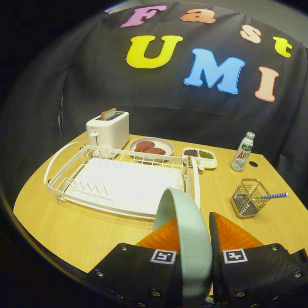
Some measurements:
lens-to-white bottle at (242,152) distance (meters) = 0.49
the striped blue-and-white handle at (273,196) depth from viewpoint (meters) = 0.23
sensor-to-point at (238,184) distance (meters) = 0.45
depth to the white toaster at (107,130) (meters) = 0.51
